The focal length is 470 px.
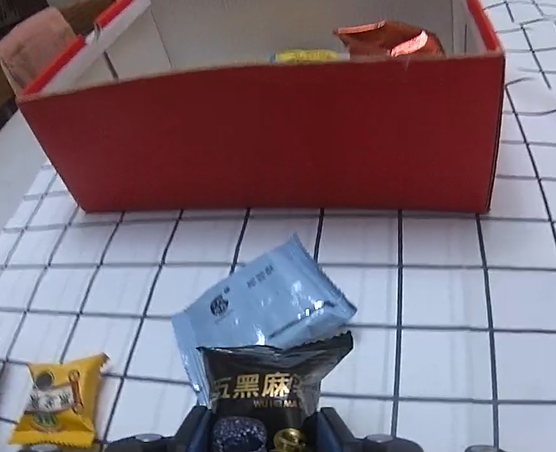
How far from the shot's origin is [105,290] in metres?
0.28

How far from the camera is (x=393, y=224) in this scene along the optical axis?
0.897 ft

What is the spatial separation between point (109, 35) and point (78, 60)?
48mm

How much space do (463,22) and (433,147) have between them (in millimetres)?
126

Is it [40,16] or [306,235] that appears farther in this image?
[40,16]

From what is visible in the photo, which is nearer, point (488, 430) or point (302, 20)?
point (488, 430)

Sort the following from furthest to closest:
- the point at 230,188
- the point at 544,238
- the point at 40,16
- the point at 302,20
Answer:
1. the point at 40,16
2. the point at 302,20
3. the point at 230,188
4. the point at 544,238

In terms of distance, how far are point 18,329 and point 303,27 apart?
1.114ft

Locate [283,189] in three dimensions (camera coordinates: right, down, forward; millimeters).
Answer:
(3, -21, 285)

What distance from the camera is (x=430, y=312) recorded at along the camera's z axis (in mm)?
229

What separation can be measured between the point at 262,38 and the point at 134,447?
40.5 cm

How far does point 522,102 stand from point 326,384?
10.72 inches

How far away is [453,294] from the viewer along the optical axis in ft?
0.76

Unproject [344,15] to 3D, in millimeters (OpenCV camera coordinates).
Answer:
(59, -189, 394)

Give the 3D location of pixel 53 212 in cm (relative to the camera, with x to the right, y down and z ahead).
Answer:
(-17.8, -1.6, 35.4)

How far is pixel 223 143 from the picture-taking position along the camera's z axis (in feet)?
0.86

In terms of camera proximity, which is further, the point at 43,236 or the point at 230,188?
the point at 43,236

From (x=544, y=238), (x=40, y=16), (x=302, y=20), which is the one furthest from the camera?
(x=40, y=16)

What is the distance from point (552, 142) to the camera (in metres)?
0.30

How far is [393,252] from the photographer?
10.23 inches

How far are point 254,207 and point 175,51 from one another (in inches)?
9.21

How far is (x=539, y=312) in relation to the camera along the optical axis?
21.5cm

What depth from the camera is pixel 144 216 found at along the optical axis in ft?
1.06
